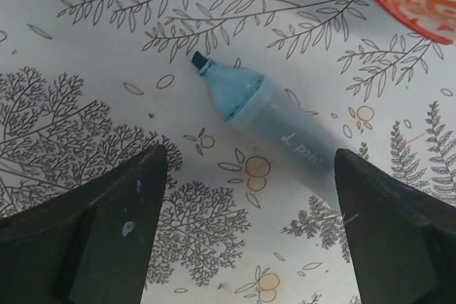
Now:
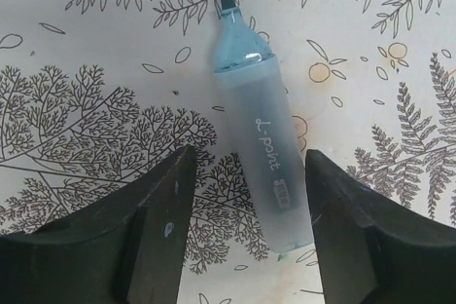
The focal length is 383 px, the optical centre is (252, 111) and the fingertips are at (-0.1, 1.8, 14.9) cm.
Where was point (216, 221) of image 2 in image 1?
[165, 243]
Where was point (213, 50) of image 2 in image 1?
[195, 82]
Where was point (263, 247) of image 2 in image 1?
[207, 274]
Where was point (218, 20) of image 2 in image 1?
[206, 55]
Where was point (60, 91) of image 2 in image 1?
[35, 93]
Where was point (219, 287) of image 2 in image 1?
out of view
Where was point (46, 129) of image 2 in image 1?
[12, 128]
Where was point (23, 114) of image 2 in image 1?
out of view
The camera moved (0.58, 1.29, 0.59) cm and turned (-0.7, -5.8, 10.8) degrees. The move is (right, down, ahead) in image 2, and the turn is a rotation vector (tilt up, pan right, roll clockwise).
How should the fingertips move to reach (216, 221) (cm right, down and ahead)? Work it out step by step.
Same point in image 1: (165, 243)
Lens distortion: small
Without the rotation = (165, 243) rotated by (0.7, 5.8, -10.8) degrees = (230, 246)
Shift in y = 246 - 221 = 25 px
Pixels from centre = 246 - 111 = 135 px
Depth = (focal length * move down - pixels from centre * move ahead) / shift = (383 * 1.29 - 135 * 0.59) / 25 = (494.07 - 79.65) / 25 = 414.42 / 25 = 16.6 cm
Right of the camera = (x - centre x) * depth / focal length = (216 - 252) * 16.6 / 383 = -1.6 cm
Down from the camera = (y - centre y) * depth / focal length = (221 - 111) * 16.6 / 383 = 4.8 cm
Offset = (right, down, depth) - fingertips = (-1.6, 4.8, 16.6) - (-0.1, 1.8, 14.9) = (-1.5, 3.0, 1.7) cm
Between the fingers? no
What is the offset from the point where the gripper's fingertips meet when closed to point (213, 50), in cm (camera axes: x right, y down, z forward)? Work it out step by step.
Same point in image 1: (195, 82)
Lens distortion: small
Without the rotation = (195, 82) rotated by (0.7, 5.8, -10.8) degrees = (229, 85)
Shift in y = 85 - 50 = 35 px
Pixels from centre = 85 - 111 = -26 px
Depth = (focal length * move down - pixels from centre * move ahead) / shift = (383 * 1.29 - (-26) * 0.59) / 35 = (494.07 - (-15.34)) / 35 = 509.41 / 35 = 14.6 cm
Right of the camera = (x - centre x) * depth / focal length = (213 - 252) * 14.6 / 383 = -1.5 cm
Down from the camera = (y - centre y) * depth / focal length = (50 - 111) * 14.6 / 383 = -2.3 cm
Offset = (right, down, depth) - fingertips = (-1.5, -2.3, 14.6) - (-0.1, 1.8, 14.9) = (-1.4, -4.1, -0.3) cm
Between the fingers? no
